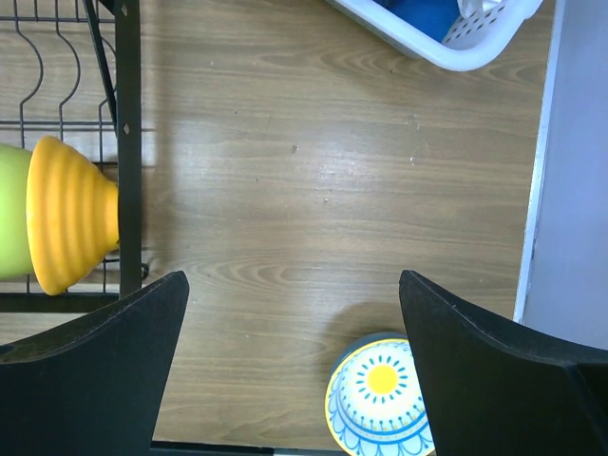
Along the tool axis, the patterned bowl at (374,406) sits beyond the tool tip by 2.6 cm.
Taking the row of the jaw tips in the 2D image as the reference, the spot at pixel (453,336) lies below it.
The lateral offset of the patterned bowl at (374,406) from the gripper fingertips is 7.6 cm right.
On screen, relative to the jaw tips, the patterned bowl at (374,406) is lower.
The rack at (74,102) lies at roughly 35.7 cm from the camera.
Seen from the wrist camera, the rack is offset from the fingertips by 21.7 cm left.
